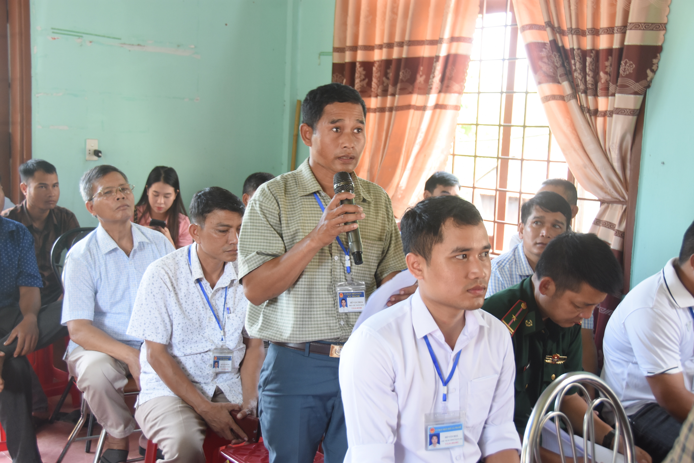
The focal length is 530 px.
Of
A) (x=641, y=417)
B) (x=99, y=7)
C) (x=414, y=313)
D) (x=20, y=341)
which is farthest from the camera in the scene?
(x=99, y=7)

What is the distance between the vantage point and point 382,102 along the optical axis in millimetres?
4348

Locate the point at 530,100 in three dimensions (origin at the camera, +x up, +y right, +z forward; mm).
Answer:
(985, 1375, 3961)

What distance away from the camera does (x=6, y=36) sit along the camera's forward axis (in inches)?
148

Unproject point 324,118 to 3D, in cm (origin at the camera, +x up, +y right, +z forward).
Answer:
(37, -7, 170)

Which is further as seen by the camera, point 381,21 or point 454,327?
point 381,21

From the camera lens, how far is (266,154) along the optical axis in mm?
5105

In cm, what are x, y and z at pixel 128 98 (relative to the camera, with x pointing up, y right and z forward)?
(106, -174, 421)

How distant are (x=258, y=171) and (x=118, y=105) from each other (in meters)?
1.39

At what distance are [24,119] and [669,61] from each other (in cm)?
420

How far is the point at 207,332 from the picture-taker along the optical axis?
2.21 m

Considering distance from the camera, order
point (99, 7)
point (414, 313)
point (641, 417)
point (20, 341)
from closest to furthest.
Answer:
point (414, 313) → point (641, 417) → point (20, 341) → point (99, 7)

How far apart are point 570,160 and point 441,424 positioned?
2.54 m

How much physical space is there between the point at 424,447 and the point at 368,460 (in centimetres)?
17

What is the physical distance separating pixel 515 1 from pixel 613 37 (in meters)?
0.72

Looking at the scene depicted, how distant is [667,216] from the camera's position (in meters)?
2.99

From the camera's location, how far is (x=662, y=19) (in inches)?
117

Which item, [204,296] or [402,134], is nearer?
[204,296]

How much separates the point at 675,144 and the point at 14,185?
172 inches

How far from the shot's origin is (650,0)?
117 inches

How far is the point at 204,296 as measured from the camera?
2.21 m

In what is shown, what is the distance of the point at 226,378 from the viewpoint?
220cm

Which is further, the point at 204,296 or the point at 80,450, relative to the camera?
the point at 80,450
